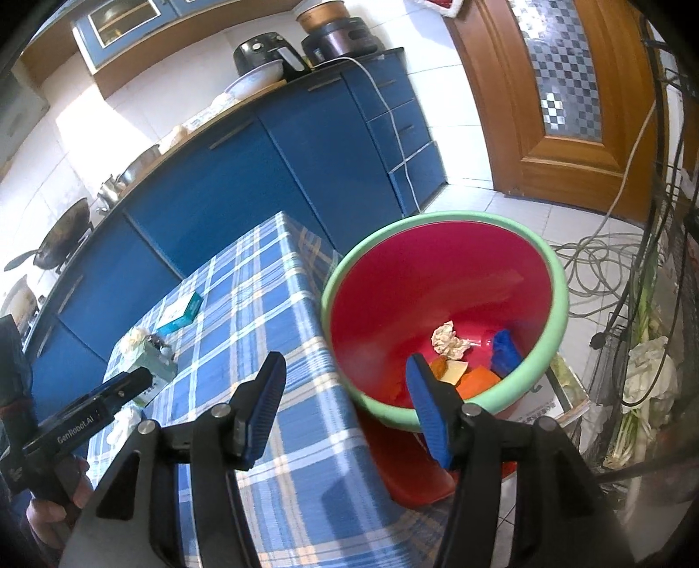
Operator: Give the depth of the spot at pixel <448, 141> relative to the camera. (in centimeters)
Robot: Estimated at 109.9 centimeters.
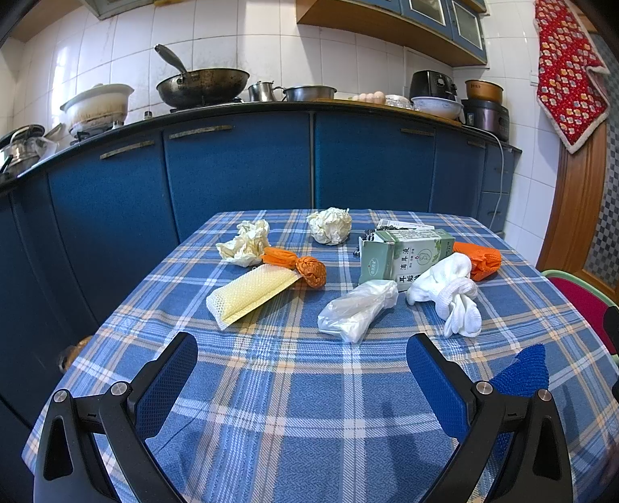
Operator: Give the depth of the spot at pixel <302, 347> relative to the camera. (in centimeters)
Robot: Estimated at 17.9 centimeters.
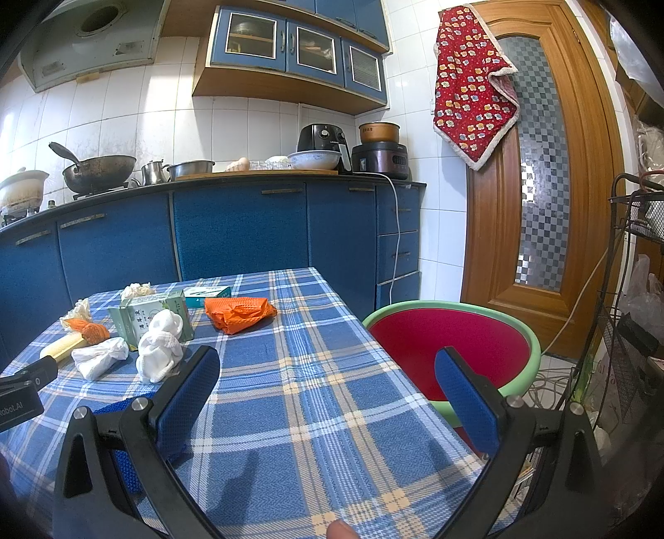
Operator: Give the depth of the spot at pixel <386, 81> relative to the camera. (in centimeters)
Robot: Estimated at 126.1 centimeters.
